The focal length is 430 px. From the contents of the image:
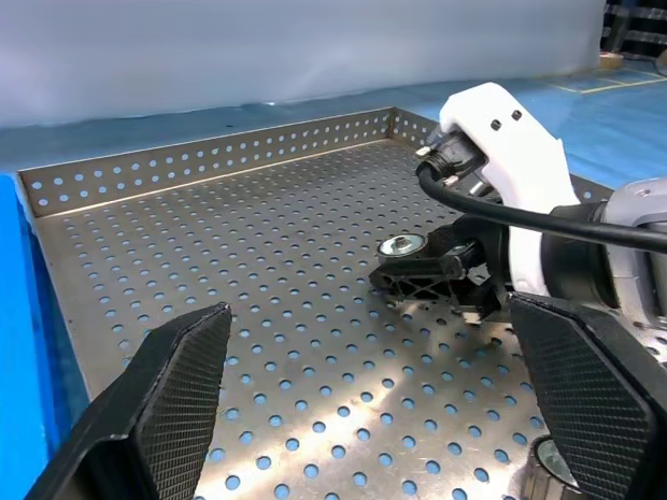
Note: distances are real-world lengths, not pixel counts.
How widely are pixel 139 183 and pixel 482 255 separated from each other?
305 millimetres

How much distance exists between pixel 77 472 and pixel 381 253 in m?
0.245

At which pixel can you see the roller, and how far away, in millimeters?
(402, 245), 281 millimeters

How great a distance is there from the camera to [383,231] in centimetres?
36.8

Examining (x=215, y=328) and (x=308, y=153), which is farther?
(x=308, y=153)

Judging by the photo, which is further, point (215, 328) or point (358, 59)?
point (358, 59)

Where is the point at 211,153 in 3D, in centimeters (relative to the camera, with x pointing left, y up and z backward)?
(11.8, 9.4, -40.9)

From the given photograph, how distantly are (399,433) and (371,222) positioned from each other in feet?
0.674

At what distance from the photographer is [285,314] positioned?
28.0 centimetres

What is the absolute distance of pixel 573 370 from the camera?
0.250 ft

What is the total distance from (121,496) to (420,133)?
488 millimetres

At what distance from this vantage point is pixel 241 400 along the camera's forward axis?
0.222m

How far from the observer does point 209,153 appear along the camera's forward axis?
0.407 m

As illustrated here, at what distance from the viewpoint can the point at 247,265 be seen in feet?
1.051

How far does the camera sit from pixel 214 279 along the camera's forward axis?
0.997ft

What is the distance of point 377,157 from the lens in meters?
0.499

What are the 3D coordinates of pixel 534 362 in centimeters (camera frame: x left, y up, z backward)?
(-4.5, -2.6, -9.5)

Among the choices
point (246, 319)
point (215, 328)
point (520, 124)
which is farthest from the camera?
point (246, 319)
